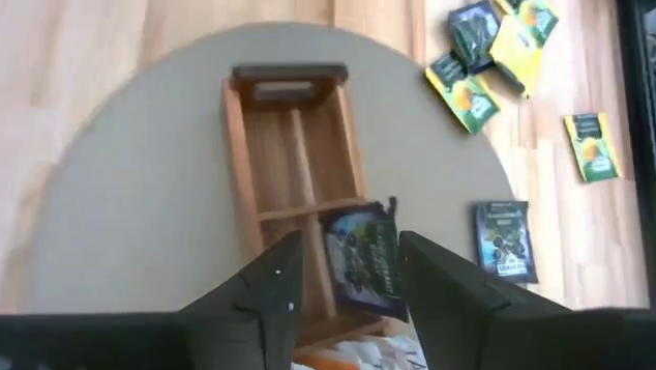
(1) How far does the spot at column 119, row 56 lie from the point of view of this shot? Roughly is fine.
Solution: 22 cm
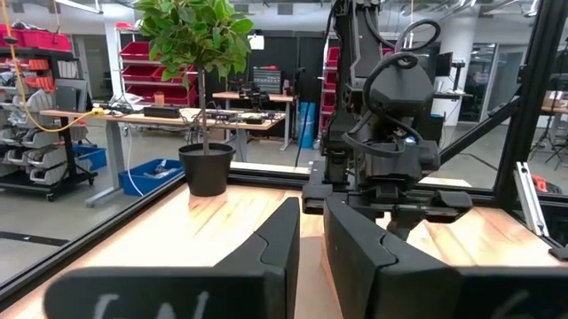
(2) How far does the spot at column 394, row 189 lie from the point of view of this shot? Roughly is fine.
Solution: 31 cm
